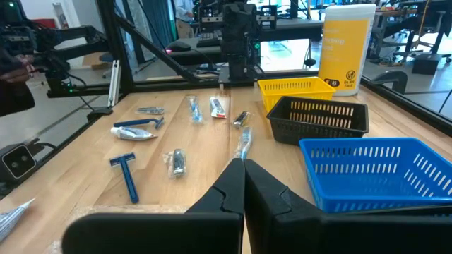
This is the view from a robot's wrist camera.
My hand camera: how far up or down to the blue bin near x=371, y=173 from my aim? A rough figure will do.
Down 11 centimetres

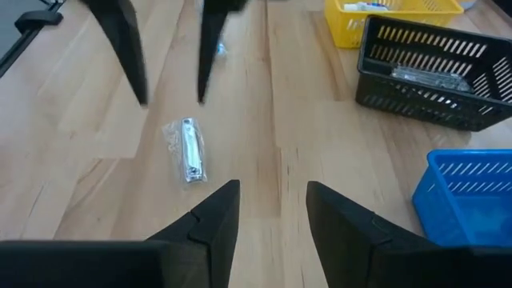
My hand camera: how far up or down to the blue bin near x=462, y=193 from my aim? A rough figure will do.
Down 6 centimetres

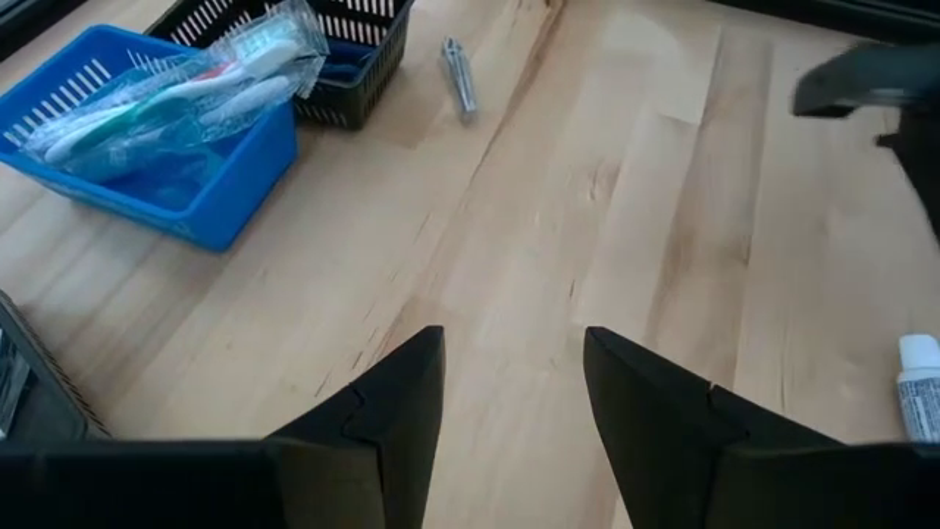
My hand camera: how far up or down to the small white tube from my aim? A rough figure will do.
Down 10 centimetres

